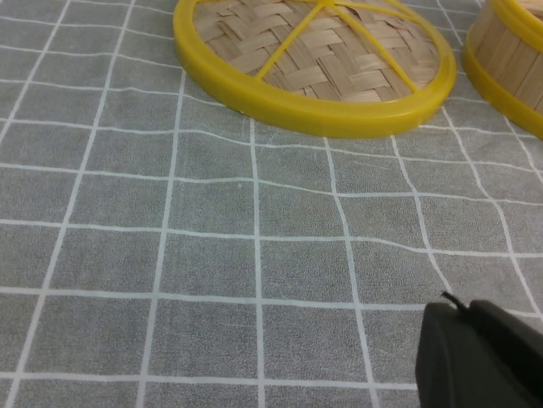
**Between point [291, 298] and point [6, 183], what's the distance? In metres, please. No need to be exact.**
about 0.16 metres

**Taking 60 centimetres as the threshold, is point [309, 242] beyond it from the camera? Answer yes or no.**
no

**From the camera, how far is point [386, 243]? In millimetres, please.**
about 280 millimetres

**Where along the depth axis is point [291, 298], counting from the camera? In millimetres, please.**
about 243 millimetres

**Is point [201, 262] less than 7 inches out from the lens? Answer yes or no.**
no

